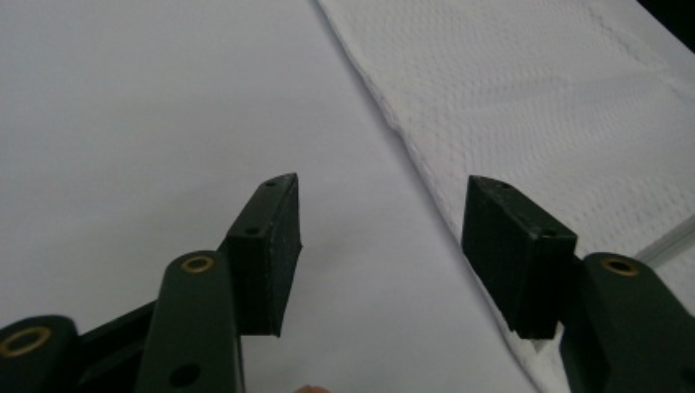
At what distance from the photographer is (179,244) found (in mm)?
146

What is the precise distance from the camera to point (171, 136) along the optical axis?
0.168m

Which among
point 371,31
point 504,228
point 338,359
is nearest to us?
point 504,228

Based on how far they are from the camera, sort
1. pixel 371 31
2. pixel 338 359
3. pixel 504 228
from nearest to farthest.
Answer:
pixel 504 228, pixel 338 359, pixel 371 31

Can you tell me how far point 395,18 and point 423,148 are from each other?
111 mm

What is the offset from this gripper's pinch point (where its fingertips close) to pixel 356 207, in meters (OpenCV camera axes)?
(-0.005, -0.001, 0.066)

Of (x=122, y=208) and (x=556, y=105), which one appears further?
(x=556, y=105)

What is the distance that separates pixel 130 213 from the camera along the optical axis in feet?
0.481

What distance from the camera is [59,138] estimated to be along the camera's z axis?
154 millimetres

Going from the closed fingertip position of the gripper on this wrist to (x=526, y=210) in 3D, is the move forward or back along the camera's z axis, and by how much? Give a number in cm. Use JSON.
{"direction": "back", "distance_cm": 3.1}

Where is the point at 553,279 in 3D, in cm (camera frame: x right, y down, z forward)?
(4.2, 1.7, 7.2)

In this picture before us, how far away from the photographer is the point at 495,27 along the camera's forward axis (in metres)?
0.289

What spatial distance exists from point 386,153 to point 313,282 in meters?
0.086

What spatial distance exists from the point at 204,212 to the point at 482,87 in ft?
0.656

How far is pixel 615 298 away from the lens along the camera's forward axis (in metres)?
0.060

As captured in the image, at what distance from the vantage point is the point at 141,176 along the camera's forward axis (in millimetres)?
155

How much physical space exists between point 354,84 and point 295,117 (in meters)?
0.050

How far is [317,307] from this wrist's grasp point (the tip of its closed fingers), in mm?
59

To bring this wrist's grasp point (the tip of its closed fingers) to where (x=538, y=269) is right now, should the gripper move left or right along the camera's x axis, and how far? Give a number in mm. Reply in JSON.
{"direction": "right", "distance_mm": 28}

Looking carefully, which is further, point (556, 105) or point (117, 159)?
point (556, 105)

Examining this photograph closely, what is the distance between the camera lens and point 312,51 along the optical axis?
0.740 ft

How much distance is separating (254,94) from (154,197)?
78mm

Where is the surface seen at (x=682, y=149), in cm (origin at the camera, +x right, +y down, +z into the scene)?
(26.8, -3.7, 28.1)

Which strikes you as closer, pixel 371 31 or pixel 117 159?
pixel 117 159

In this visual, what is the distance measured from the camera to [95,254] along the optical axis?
136 millimetres

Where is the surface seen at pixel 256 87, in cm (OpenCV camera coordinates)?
(-5.0, -6.0, 19.8)

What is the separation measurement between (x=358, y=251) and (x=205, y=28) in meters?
0.160
